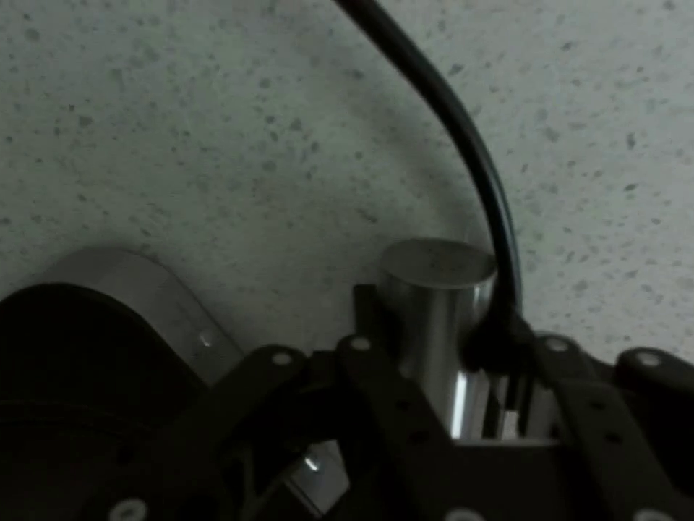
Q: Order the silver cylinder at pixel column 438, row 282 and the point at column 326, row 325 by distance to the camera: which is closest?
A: the silver cylinder at pixel column 438, row 282
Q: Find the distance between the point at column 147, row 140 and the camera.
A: around 161 mm
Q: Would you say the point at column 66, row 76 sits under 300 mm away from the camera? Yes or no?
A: yes
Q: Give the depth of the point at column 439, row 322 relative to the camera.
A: around 144 mm
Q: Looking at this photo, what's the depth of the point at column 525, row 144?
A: around 155 mm
